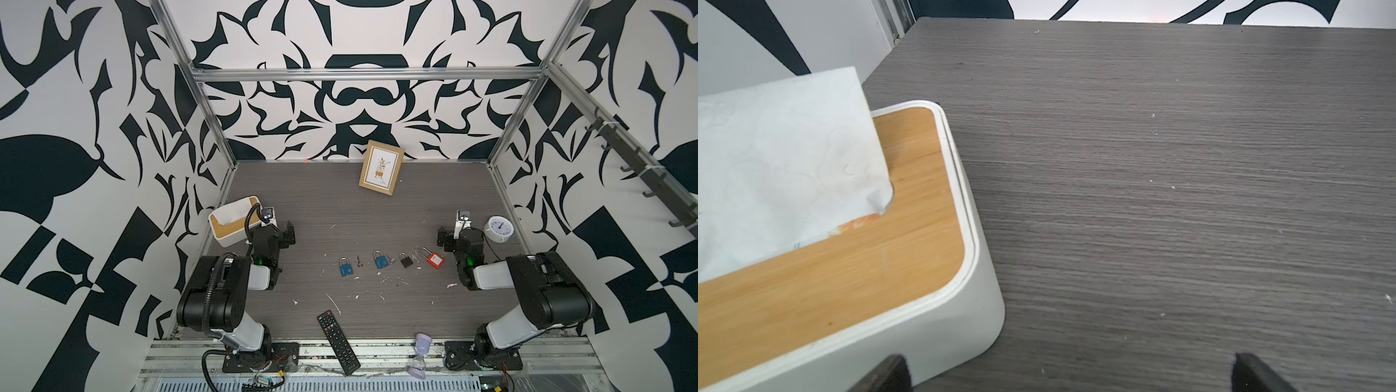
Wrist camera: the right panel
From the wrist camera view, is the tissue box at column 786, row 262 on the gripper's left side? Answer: Yes
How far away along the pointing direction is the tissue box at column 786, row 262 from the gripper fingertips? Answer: 45 millimeters
